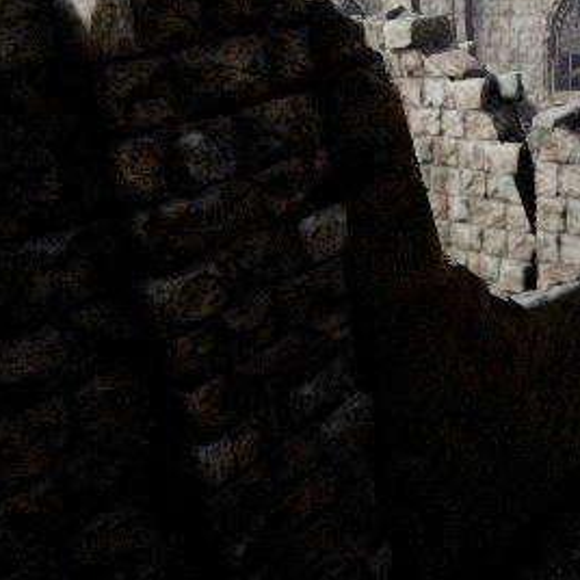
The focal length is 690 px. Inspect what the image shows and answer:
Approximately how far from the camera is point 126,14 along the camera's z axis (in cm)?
335

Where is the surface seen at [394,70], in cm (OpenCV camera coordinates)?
(152, -313, 965)

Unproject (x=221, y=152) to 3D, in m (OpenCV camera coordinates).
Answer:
(-0.35, -0.76, 3.89)

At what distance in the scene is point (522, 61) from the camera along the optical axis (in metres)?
18.4

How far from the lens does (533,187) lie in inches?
355

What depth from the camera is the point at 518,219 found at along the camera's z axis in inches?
351

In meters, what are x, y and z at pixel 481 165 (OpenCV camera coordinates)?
(2.62, -1.70, 9.08)

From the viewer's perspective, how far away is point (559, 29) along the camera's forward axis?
57.1 ft

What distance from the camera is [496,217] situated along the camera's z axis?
9201 millimetres

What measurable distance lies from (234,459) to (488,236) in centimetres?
621

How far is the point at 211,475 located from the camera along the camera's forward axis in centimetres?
426

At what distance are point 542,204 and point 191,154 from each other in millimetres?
5663

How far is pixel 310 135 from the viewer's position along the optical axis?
4.25 metres

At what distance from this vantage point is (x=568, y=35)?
25049mm
